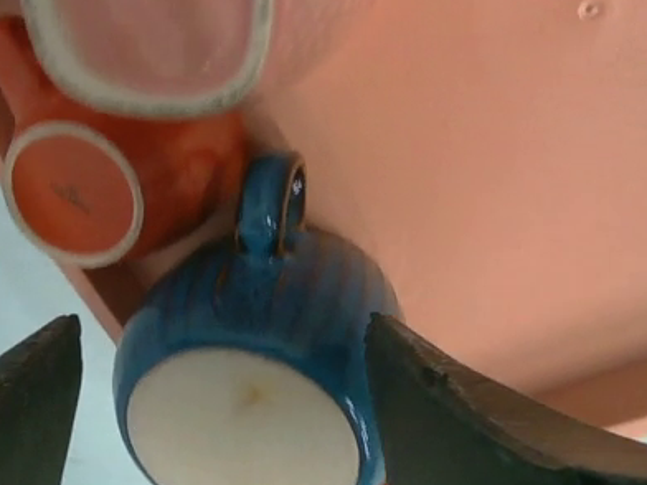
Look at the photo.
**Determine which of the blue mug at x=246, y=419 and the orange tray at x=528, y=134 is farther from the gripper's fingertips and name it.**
the orange tray

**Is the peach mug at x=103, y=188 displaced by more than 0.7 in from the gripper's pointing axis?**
yep

